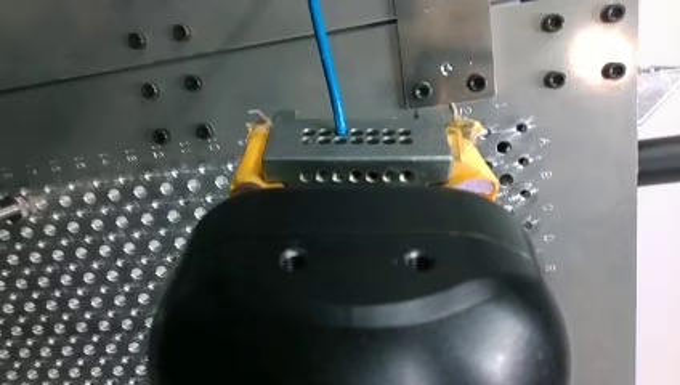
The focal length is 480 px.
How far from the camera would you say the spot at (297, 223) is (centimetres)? ~8.6cm.
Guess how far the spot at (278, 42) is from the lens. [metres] ~0.291m.
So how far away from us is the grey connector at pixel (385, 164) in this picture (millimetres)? ~120mm.
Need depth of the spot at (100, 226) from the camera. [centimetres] ~34.8cm.
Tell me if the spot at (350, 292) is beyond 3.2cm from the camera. Yes.
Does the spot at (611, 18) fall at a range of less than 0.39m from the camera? Yes.
